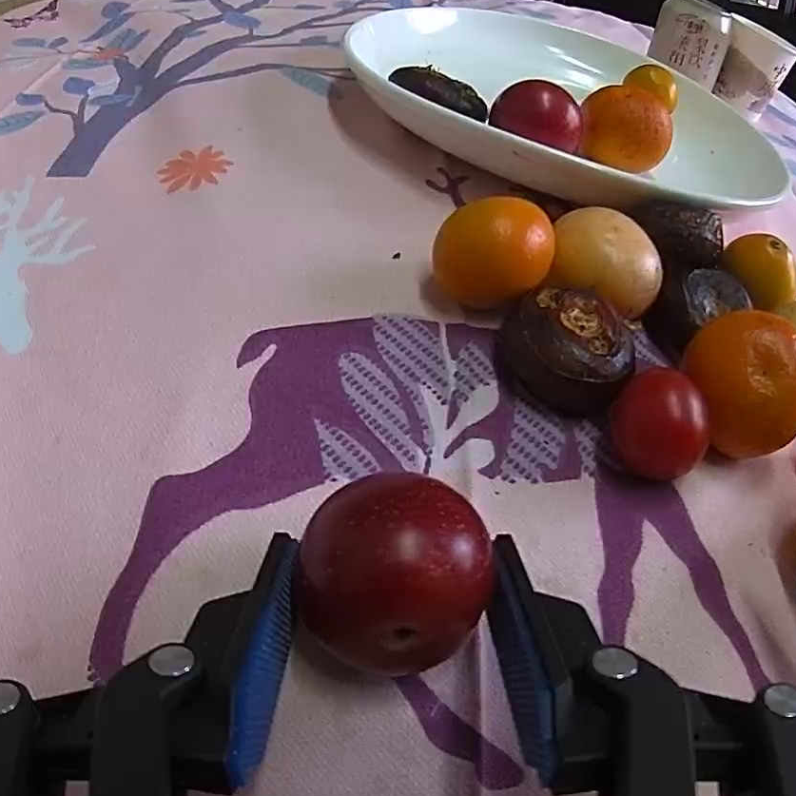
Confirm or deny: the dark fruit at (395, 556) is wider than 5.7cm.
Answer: No
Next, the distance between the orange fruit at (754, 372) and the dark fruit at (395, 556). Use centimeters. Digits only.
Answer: 11.8
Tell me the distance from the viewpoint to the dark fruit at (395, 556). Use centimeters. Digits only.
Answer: 9.6
